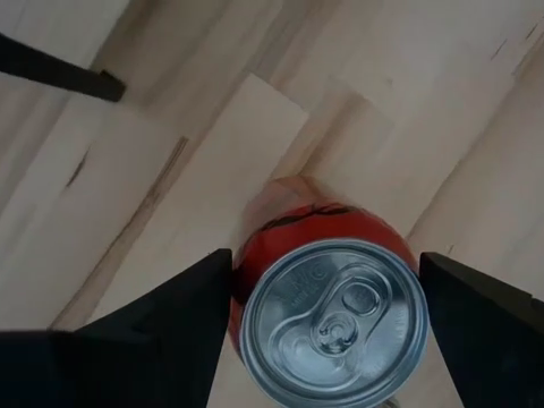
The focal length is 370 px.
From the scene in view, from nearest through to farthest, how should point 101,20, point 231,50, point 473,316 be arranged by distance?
1. point 473,316
2. point 101,20
3. point 231,50

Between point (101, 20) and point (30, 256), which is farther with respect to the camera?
point (30, 256)

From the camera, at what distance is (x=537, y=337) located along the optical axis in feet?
0.200

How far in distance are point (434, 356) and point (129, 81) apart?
25.6 centimetres

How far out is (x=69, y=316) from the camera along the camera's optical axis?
22.2 centimetres

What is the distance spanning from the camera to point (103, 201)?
21.3 cm

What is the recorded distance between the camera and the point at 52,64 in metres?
0.138

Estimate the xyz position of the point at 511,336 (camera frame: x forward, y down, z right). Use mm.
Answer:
(68, 26, 47)

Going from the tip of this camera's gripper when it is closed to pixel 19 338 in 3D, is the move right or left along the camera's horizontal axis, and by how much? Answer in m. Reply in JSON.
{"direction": "left", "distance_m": 0.043}

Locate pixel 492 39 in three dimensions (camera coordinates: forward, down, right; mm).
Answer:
(208, -99, 132)

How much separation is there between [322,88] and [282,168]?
0.166ft

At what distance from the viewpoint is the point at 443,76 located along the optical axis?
211 mm

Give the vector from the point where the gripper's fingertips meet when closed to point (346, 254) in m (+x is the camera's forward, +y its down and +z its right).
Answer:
(-0.016, -0.007, 0.000)

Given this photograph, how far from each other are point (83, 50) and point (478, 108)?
212 mm

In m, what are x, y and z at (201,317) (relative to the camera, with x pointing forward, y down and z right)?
(0.070, 0.021, -0.013)

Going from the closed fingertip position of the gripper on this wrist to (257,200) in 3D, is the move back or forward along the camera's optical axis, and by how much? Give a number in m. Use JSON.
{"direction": "forward", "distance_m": 0.099}

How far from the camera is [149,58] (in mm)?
202

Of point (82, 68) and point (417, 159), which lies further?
point (417, 159)

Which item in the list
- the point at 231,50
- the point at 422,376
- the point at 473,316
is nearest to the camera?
the point at 473,316

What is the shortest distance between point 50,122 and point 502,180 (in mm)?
267

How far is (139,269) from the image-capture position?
8.64 inches

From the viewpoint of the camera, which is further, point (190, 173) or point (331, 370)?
point (190, 173)

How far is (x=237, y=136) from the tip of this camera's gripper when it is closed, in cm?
12.4

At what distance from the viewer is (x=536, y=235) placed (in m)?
0.230

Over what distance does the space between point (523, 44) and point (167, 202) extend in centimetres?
23.2

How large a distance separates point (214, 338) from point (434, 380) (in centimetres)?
22.6

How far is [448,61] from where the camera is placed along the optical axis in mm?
209
